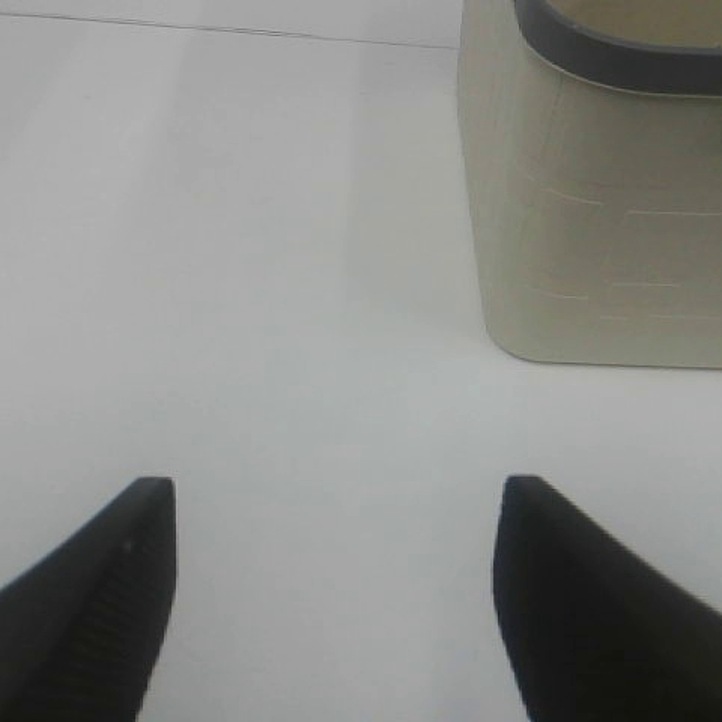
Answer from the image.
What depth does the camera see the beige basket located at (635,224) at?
About 364 millimetres
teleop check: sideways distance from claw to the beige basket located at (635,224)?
149 millimetres to the right
